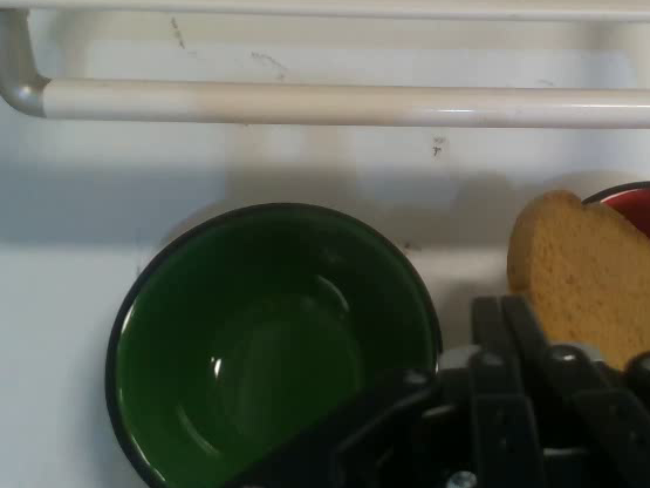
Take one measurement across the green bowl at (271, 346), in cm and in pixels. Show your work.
Real size ≈ 15.6 cm
Opposite edges: (110, 417), (397, 249)
Apparent size = √((397 − 110)² + (417 − 249)²) = 333 px
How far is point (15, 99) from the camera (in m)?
0.319
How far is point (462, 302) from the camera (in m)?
0.408
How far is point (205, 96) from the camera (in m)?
0.319
